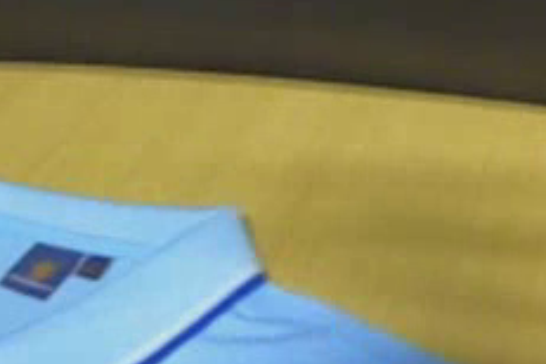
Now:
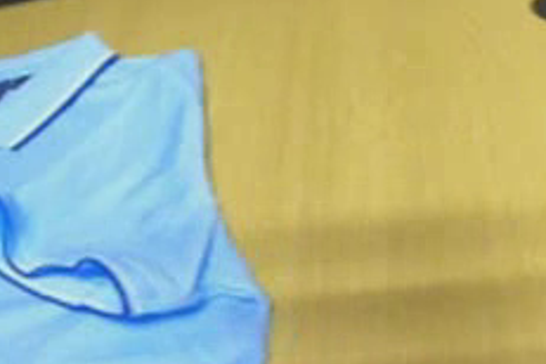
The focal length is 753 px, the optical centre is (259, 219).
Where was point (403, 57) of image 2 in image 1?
out of view
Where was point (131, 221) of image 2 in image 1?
out of view
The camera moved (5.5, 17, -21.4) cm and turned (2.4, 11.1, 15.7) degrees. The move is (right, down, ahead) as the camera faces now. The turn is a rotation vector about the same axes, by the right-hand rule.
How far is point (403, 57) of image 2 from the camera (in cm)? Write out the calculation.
In image 1: out of view, so can't triangulate
Estimated depth: about 45.7 cm
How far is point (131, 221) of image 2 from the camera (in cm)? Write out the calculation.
In image 1: out of view, so can't triangulate
Estimated depth: about 37.6 cm
